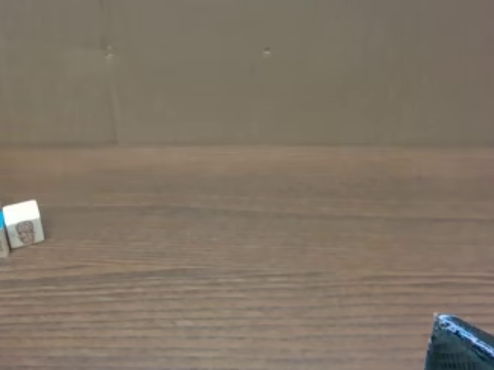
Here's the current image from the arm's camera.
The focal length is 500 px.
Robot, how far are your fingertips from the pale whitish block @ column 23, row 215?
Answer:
approximately 38.0cm
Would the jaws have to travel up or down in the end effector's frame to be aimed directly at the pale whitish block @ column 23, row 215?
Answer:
down
